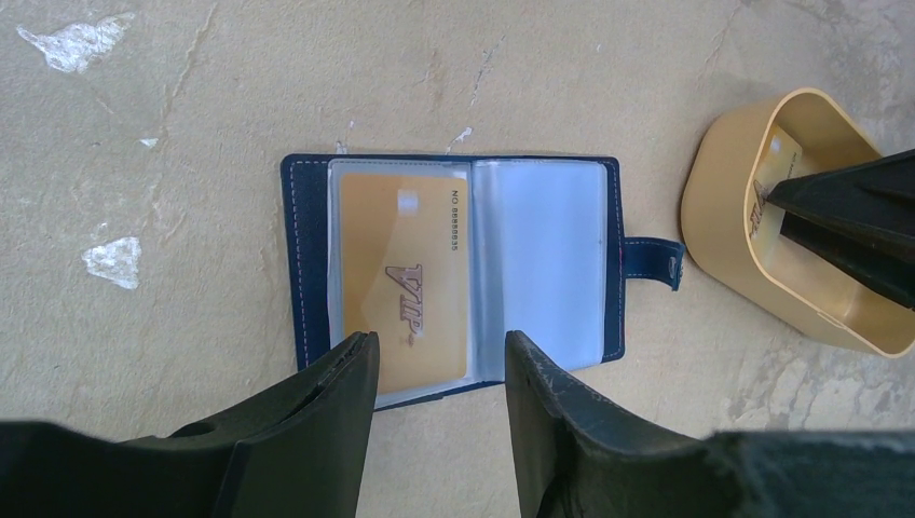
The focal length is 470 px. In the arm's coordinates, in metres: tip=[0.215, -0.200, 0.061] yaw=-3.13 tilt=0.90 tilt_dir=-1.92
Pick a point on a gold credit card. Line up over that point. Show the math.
Gold credit card: at (401, 210)
Going straight down, the gripper lands at: (404, 325)
Offset right in the picture ≈ -0.002 m
Offset up in the picture ≈ 0.044 m
Picture right, in the arm's axes = (cos(yaw), sin(yaw)) = (cos(-3.13), sin(-3.13)) = (-1.000, -0.012)
Picture up, in the arm's axes = (-sin(yaw), cos(yaw)) = (0.012, -1.000)
Move = offset right × picture right + offset up × picture up = -0.002 × (-1.000, -0.012) + 0.044 × (0.012, -1.000) = (0.003, -0.044) m
New position = tip + move = (0.215, -0.200) + (0.003, -0.044) = (0.218, -0.244) m
Distance to move = √(0.003² + (-0.044)²) = 0.044 m
Lined up to begin with (within 0.02 m)? 0.044 ≥ 0.02, so no
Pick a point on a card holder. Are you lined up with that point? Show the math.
Card holder: at (455, 248)
Going straight down, the gripper lands at: (404, 325)
Offset right in the picture ≈ 0.021 m
Offset up in the picture ≈ 0.030 m
Picture right, in the arm's axes = (cos(yaw), sin(yaw)) = (cos(-3.13), sin(-3.13)) = (-1.000, -0.012)
Picture up, in the arm's axes = (-sin(yaw), cos(yaw)) = (0.012, -1.000)
Move = offset right × picture right + offset up × picture up = 0.021 × (-1.000, -0.012) + 0.030 × (0.012, -1.000) = (-0.021, -0.030) m
New position = tip + move = (0.215, -0.200) + (-0.021, -0.030) = (0.194, -0.230) m
Distance to move = √((-0.021)² + (-0.030)²) = 0.037 m
Lined up (within 0.02 m)? 0.037 ≥ 0.02, so no
